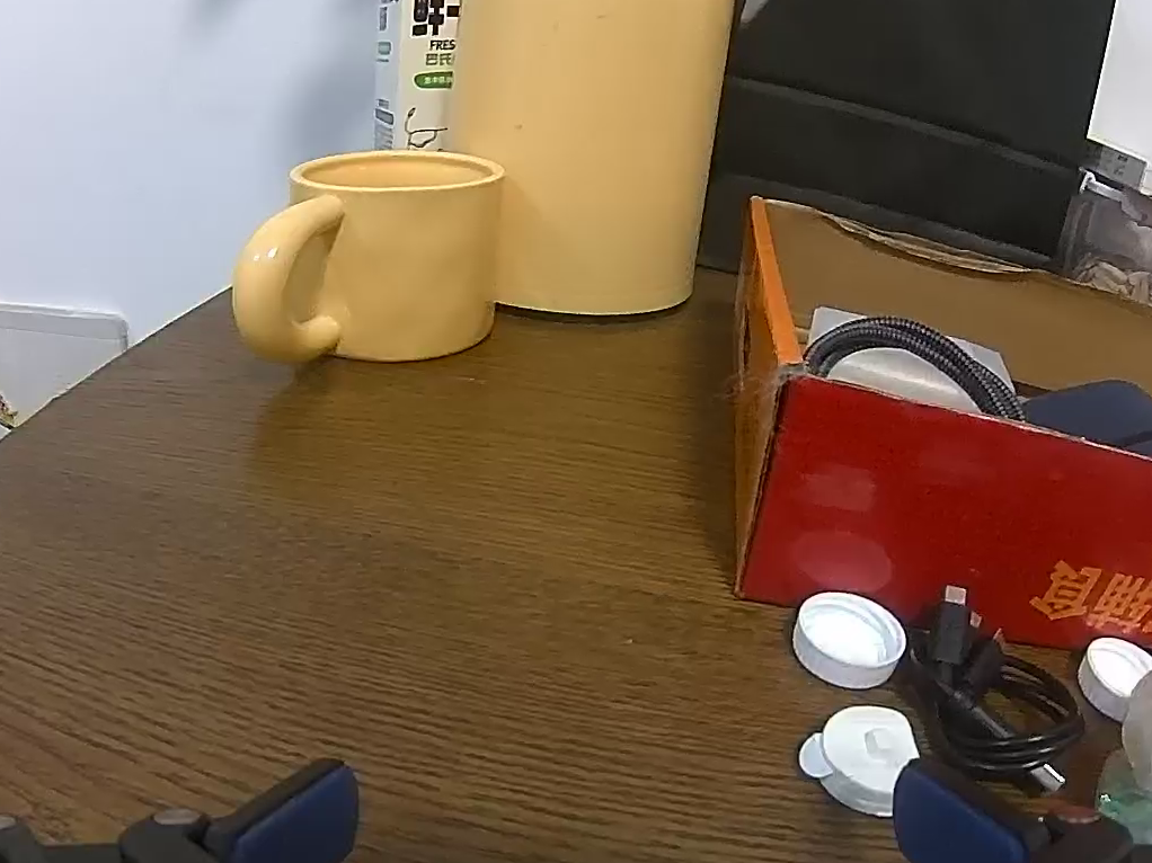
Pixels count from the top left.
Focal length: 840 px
[request] If a gripper meant to grasp the rightmost of the yellow mug or the white cap at (848, 638) in the image slipped onto the other one, which did it end up grasping?
[reply] The yellow mug.
[request] Which item needs only a narrow doorway for the arm to carry it through, the yellow mug or the white cap at (848, 638)?
[reply] The white cap.
[request] In standard image coordinates, where y grows downward, which of the white cap at (848, 638) or the yellow mug has the smaller y value?
[reply] The yellow mug.
[request] Answer false or true: the white cap at (848, 638) would be the longer one if set beside the yellow mug.
[reply] False.
[request] If the robot was trying to centre the yellow mug, did its aim overshoot to the left?
[reply] No.
